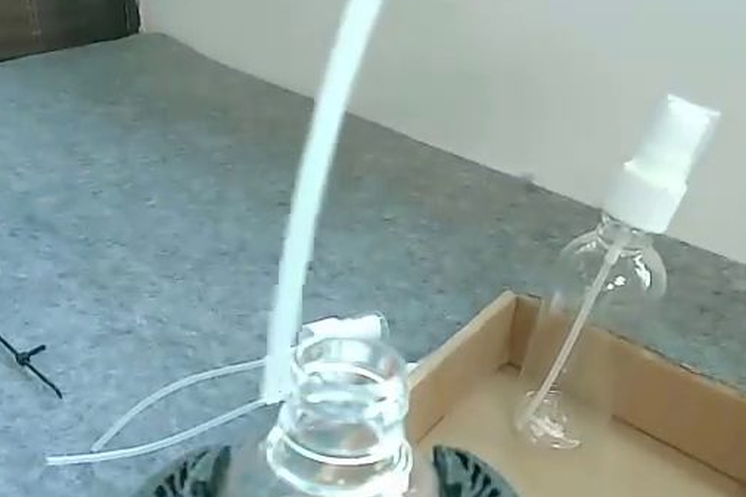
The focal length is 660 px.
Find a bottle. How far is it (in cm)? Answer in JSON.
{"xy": [608, 286], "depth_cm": 24.3}
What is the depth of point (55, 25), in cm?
65.9
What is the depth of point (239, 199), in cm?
44.6
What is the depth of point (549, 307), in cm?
26.5
